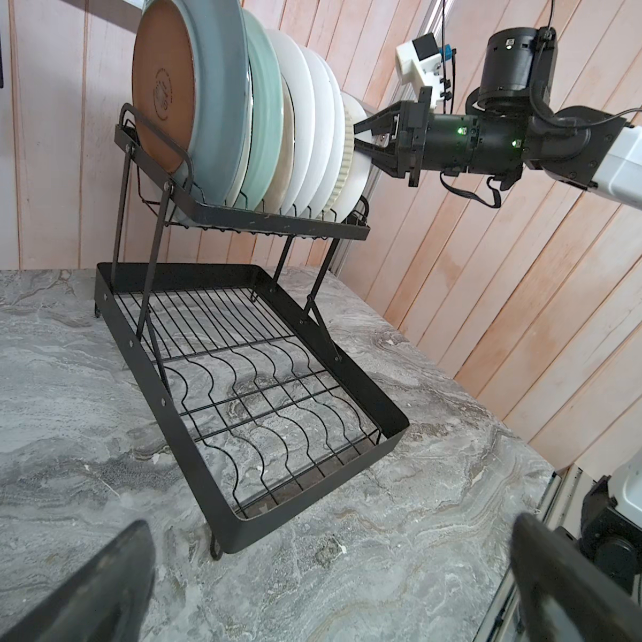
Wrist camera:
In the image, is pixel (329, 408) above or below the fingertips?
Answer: Above.
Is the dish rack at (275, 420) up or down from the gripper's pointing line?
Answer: Down.
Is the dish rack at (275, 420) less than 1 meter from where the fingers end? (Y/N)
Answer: Y.
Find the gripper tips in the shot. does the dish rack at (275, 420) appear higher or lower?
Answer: Higher.
